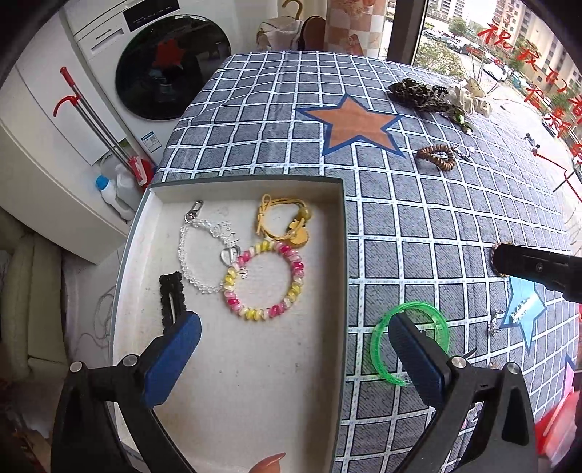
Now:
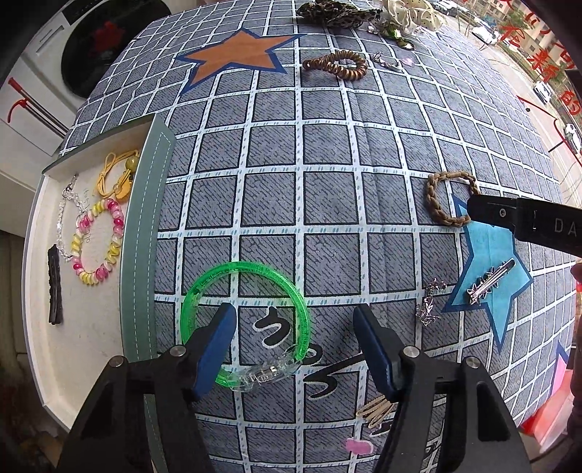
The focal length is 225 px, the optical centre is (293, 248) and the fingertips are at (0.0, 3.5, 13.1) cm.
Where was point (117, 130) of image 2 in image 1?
[285, 177]
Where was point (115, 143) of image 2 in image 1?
[274, 187]
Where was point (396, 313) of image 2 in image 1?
[479, 329]
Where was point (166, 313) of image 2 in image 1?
[351, 342]
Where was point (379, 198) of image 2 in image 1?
[470, 261]
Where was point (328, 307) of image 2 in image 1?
[450, 327]
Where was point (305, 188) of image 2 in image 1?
[436, 255]
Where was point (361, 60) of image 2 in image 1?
[449, 152]
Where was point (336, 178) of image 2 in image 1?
[450, 248]
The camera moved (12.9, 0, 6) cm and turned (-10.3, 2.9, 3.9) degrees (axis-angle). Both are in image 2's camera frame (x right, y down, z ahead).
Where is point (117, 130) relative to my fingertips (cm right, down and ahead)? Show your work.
Same point in image 1: (285, 177)
Lens distortion: too large to triangulate
Depth by eye: about 12.4 cm
Right of the camera: about -14.7 cm
Down from the camera: about -9.8 cm
From the fingertips = (right, down, depth) - fingertips = (-14.7, -9.8, 12.4) - (0.0, 3.5, 13.1) = (-14.7, -13.3, -0.7) cm
Would closing now pinch that exact spot? no
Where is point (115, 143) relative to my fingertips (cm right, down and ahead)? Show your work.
Same point in image 1: (274, 187)
Lens distortion: too large to triangulate
Depth by eye: about 13.5 cm
Right of the camera: about -15.7 cm
Down from the camera: about -9.3 cm
From the fingertips = (right, down, depth) - fingertips = (-15.7, -9.3, 13.5) - (0.0, 3.5, 13.1) = (-15.7, -12.8, 0.4) cm
Would closing now pinch that exact spot? no
